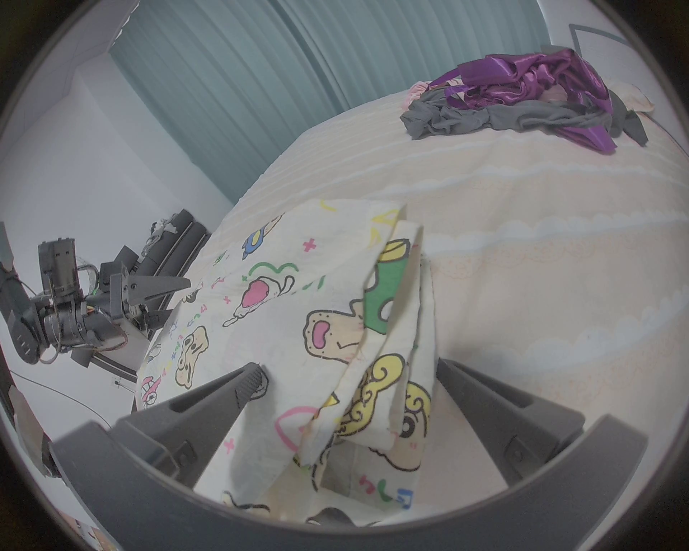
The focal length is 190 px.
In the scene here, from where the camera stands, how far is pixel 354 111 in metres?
0.73

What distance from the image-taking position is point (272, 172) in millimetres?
542

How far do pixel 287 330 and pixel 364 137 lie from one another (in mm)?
409

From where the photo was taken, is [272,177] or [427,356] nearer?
[427,356]

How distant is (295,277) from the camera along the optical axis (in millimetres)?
110

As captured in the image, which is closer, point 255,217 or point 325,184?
point 325,184

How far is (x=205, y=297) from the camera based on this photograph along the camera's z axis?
0.14m

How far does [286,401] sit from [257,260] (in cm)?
9.2

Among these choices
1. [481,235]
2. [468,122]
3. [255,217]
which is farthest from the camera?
[255,217]

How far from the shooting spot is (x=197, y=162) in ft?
4.73

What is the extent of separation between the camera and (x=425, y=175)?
0.538 feet

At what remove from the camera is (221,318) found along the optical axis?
12.2 centimetres

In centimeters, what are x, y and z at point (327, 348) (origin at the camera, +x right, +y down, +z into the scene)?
(-0.7, 3.2, 7.9)

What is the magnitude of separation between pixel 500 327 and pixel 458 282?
33mm

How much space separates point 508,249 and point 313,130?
1.09 meters

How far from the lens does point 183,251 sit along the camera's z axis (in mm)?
1385

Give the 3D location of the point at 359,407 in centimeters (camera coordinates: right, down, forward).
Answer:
(0.6, 5.4, 6.7)

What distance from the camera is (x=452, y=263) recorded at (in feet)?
0.33

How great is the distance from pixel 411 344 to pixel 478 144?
23.9 centimetres

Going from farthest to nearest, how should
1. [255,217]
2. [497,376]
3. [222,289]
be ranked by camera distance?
[255,217] → [222,289] → [497,376]

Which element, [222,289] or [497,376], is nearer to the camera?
[497,376]

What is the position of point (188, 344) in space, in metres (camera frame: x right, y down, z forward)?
(-0.122, 0.054, 0.115)

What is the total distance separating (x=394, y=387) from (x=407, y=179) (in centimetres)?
18.3
